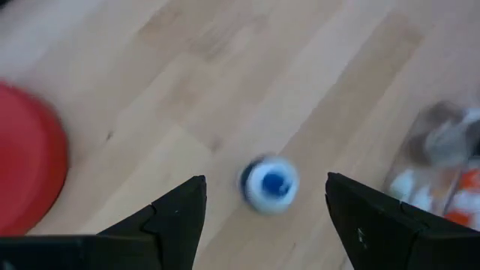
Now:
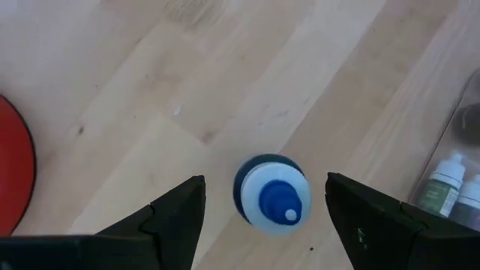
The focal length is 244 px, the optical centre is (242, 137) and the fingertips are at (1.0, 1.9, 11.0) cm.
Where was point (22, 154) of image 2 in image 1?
[59, 155]
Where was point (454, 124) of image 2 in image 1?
[408, 147]
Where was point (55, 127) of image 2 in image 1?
[88, 133]
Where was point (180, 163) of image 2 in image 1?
[191, 166]
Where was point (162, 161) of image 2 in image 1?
[176, 165]
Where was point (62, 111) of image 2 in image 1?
[95, 120]
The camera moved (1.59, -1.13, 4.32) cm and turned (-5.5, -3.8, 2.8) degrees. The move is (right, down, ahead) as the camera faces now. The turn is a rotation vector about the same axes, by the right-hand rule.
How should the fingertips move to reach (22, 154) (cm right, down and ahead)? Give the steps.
Same point in image 1: (59, 155)
Lens distortion: small
With the camera's turn undone = (59, 155) rotated by (5.5, 3.8, -2.8) degrees = (84, 139)
Disparity in x = 84 - 22 = 62 px
Pixels from centre = 84 - 242 = -158 px
Depth = (focal length × move right - pixels from centre × move ahead) / disparity = (244 × 1.59 - (-158) × 4.32) / 62 = (387.96 - (-682.56)) / 62 = 1070.52 / 62 = 17.3 cm
Right of the camera ≈ -15.9 cm
Down from the camera ≈ 1.2 cm
From the fingertips = (right, down, depth) - fingertips = (-15.9, 1.2, 17.3) - (1.0, 1.9, 11.0) = (-16.9, -0.7, 6.3) cm
Is that point where the fingertips would close? no
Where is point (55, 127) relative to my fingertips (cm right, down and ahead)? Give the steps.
Same point in image 1: (88, 133)
Lens distortion: small
With the camera's turn undone = (88, 133) rotated by (5.5, 3.8, -2.8) degrees = (109, 117)
Disparity in x = 109 - 55 = 54 px
Pixels from centre = 109 - 242 = -133 px
Depth = (focal length × move right - pixels from centre × move ahead) / disparity = (244 × 1.59 - (-133) × 4.32) / 54 = (387.96 - (-574.56)) / 54 = 962.52 / 54 = 17.8 cm
Right of the camera ≈ -13.9 cm
Down from the camera ≈ -0.8 cm
From the fingertips = (right, down, depth) - fingertips = (-13.9, -0.8, 17.8) - (1.0, 1.9, 11.0) = (-14.9, -2.7, 6.8) cm
Is that point where the fingertips would close? no
